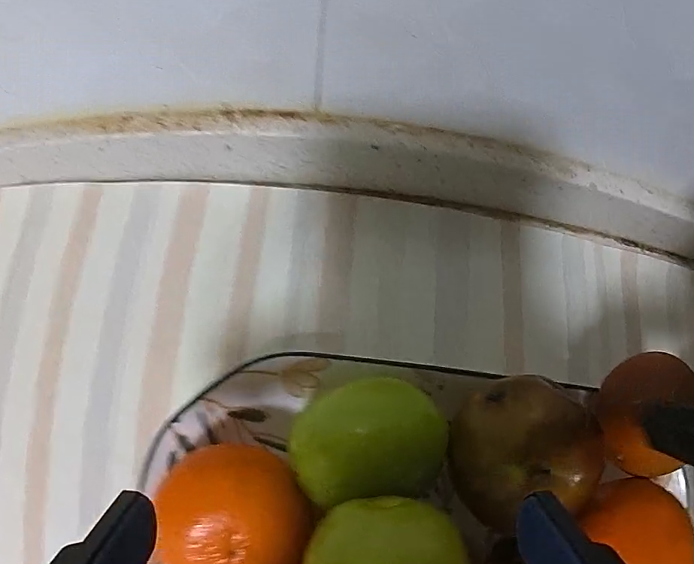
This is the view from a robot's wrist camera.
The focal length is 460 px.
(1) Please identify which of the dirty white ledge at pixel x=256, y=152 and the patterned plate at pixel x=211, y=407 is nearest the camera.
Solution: patterned plate
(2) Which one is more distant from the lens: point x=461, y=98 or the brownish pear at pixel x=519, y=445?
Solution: point x=461, y=98
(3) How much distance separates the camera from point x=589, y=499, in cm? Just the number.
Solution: 14.7
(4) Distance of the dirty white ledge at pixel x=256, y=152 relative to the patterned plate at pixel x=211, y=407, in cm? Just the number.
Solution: 12.4
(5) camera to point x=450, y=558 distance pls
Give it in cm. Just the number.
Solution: 10.6
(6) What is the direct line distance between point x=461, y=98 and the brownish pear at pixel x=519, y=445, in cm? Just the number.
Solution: 14.7
